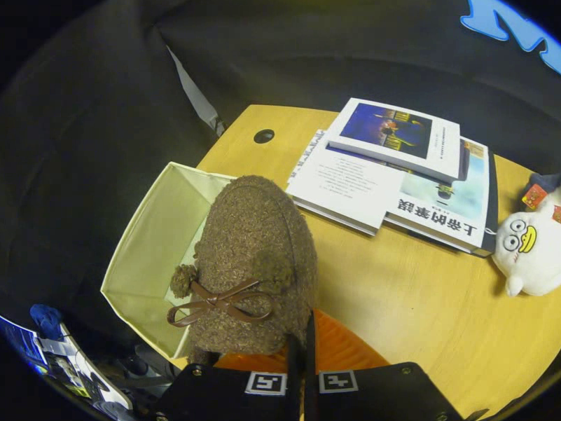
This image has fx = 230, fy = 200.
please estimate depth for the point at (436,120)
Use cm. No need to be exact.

34 centimetres.

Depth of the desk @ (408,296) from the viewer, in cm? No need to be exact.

30 centimetres.

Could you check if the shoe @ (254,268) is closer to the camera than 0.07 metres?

No.

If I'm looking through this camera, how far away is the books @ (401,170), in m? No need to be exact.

0.34 metres.

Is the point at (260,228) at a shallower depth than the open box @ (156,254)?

Yes.

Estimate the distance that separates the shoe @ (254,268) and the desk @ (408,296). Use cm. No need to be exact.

31 centimetres.

